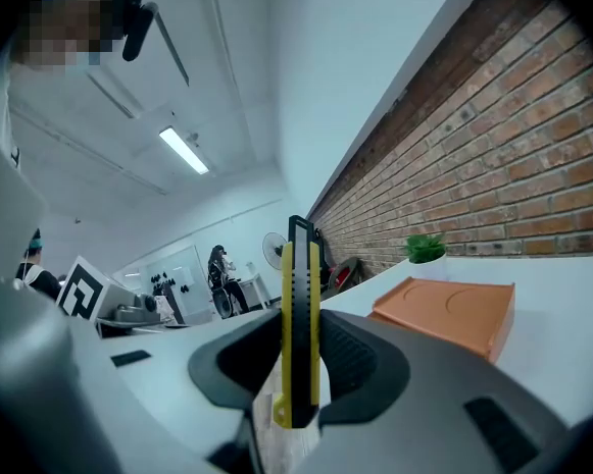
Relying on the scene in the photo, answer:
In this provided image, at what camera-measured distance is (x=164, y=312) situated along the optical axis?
175.4cm

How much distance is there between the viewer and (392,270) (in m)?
0.614

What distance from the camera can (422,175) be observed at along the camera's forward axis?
56.1cm

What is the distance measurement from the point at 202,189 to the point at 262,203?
1.561 m

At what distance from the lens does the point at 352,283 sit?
1405 mm

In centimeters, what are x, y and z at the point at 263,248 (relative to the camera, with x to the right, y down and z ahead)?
(-69.1, 23.8, 321.6)

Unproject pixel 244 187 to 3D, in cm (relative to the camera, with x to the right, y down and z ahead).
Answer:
(-120.5, -115.3, 337.3)

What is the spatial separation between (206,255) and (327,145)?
3370mm

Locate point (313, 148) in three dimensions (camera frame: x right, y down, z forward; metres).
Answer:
(0.155, -0.809, 1.280)

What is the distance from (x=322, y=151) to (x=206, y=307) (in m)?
4.938

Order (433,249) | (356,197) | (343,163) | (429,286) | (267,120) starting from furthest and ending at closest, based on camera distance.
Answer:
(267,120) > (356,197) > (343,163) > (433,249) > (429,286)

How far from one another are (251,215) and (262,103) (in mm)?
2192

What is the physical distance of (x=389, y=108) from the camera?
51.0cm

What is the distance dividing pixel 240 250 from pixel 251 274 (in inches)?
23.45

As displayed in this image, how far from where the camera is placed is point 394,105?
510 millimetres

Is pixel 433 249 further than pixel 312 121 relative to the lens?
No

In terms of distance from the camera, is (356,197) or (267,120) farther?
(267,120)

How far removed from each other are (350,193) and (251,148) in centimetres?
256.8

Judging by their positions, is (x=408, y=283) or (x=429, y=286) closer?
(x=429, y=286)

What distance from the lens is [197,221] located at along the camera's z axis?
327.0cm

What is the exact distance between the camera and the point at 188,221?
325.4 centimetres

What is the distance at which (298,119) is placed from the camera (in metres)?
1.308

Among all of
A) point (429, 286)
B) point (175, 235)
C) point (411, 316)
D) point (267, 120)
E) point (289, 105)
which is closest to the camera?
point (411, 316)
